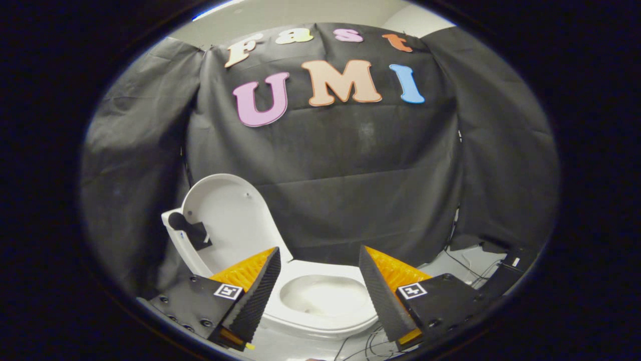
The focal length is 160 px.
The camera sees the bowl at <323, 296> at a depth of 0.434 metres.
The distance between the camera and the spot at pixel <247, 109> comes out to 0.667 metres.
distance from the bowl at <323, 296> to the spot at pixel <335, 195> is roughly 0.499 metres
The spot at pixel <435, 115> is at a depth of 0.712 metres.
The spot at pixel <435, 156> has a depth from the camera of 0.768 metres.
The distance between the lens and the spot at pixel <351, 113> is 0.676 metres.
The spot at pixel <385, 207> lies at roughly 0.772 metres from the camera.
